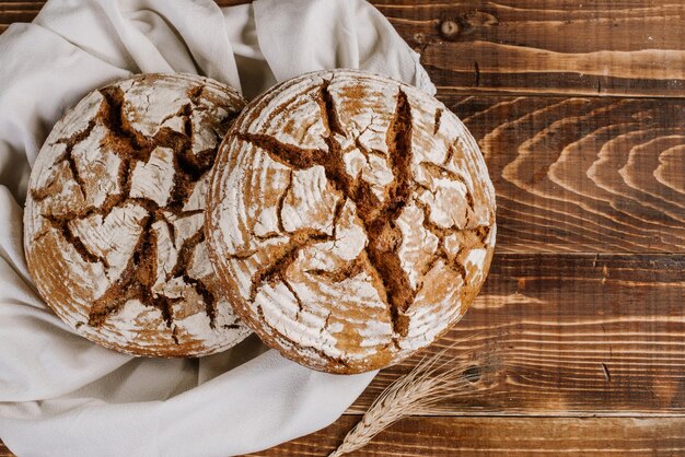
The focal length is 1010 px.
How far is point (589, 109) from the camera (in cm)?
100.0
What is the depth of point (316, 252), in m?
0.745
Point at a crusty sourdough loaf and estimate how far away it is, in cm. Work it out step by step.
Position in the image: (350, 219)
Opposite edges: (326, 72), (372, 367)
Size in pixels = √((372 − 326)² + (367 − 72)²) = 299 px
Physical size ≈ 22.5 cm
Depth = focal length × physical size ÷ size in pixels = 1010 × 22.5 ÷ 299 = 76.0 cm
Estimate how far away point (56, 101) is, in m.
0.891
